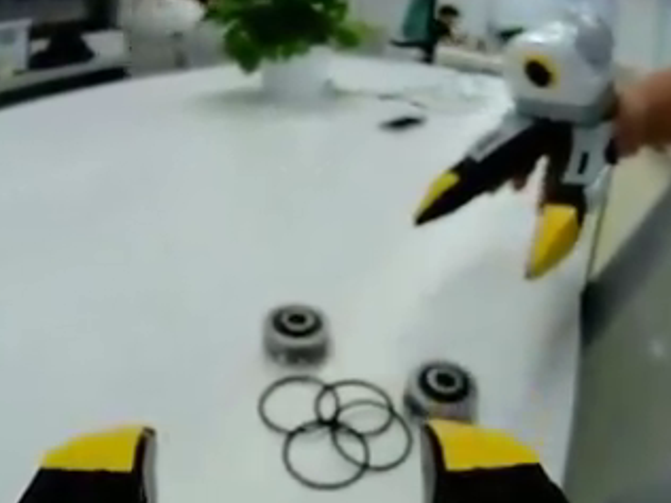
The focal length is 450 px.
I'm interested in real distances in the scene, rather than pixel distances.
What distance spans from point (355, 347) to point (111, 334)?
0.16 m

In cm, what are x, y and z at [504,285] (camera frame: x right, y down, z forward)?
(14.3, 3.0, 36.3)

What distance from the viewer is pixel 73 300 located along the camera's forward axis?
0.955 feet

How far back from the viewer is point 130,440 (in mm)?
91

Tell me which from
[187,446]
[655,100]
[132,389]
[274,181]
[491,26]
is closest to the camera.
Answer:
[187,446]

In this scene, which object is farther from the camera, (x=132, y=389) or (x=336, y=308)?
(x=336, y=308)

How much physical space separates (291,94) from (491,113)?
493 millimetres

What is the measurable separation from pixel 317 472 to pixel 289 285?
0.533ft

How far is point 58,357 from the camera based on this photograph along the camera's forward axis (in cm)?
23.9

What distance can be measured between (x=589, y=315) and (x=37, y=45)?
104.48 inches

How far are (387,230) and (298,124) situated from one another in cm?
40.9

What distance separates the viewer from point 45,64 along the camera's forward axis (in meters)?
1.93

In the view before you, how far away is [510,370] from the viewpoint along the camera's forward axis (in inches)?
10.83

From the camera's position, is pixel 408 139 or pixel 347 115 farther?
pixel 347 115

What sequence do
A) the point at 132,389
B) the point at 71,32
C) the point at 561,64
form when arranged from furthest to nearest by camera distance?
the point at 71,32, the point at 561,64, the point at 132,389

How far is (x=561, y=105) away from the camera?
0.939ft

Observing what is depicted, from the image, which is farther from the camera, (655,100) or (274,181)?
(274,181)

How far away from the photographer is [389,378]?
264 mm

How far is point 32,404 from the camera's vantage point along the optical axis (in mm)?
204

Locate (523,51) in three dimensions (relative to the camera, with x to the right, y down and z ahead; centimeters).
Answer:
(13.7, -13.7, 27.9)

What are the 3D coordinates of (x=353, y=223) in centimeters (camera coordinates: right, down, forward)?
(1.8, -2.7, 43.8)

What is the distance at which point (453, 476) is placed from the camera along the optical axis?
3.31 inches

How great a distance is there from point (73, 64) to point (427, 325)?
2.46 m
